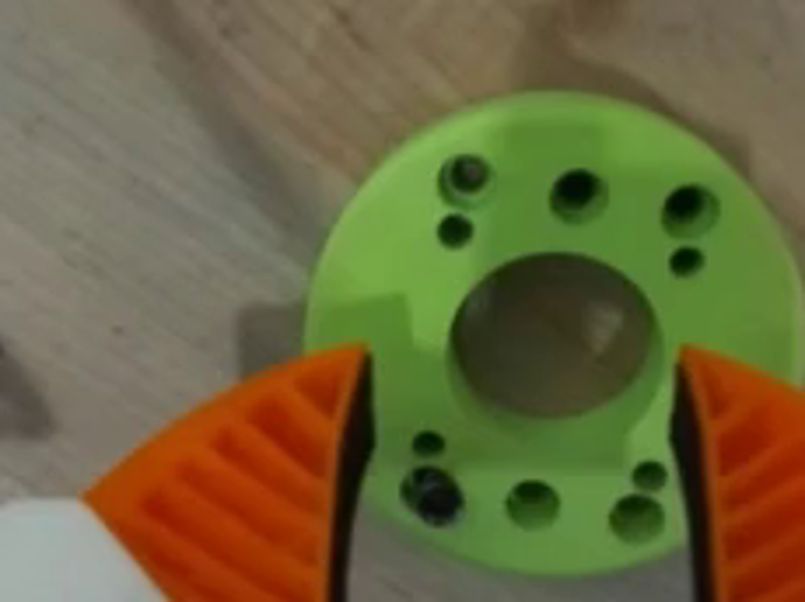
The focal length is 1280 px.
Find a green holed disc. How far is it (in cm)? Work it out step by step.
Position in the image: (544, 183)
Edges: (403, 525), (692, 133)
Apparent size = √((692 − 403)² + (525 − 133)²) = 487 px
True size ≈ 8.9 cm
Distance = focal length × true size ÷ apparent size = 1280 × 8.9 ÷ 487 = 23.4 cm
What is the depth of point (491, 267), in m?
0.228
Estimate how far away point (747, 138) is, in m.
0.233
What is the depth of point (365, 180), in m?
0.235
